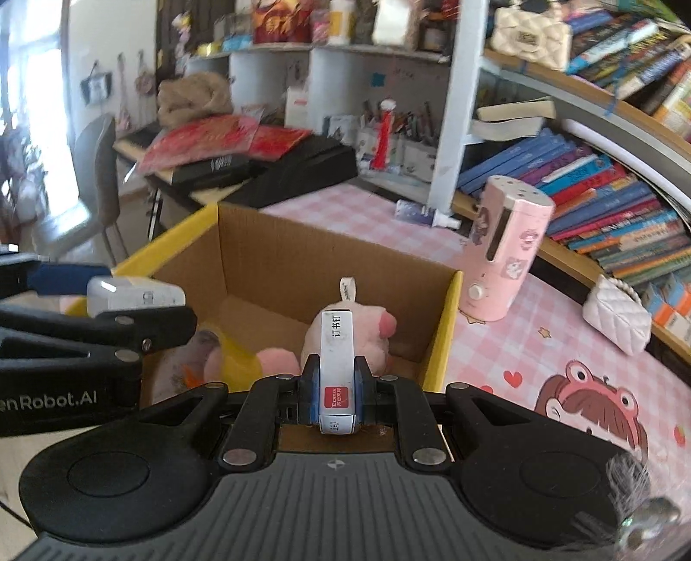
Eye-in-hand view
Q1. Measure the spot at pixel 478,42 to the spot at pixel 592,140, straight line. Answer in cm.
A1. My estimate is 23.7 centimetres.

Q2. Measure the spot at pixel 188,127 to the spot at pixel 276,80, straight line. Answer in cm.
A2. My estimate is 40.6 centimetres.

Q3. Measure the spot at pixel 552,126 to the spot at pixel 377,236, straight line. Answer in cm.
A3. My estimate is 39.1 centimetres.

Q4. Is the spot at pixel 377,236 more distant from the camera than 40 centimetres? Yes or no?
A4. yes

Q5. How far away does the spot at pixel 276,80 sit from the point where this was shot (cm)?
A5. Looks like 100.2 centimetres.

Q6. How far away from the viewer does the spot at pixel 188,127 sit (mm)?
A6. I'd say 815 millimetres.

